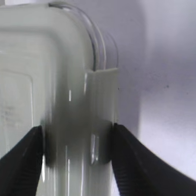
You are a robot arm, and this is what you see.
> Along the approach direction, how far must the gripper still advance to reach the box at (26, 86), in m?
0.007
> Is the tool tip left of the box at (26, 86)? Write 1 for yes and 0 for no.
0
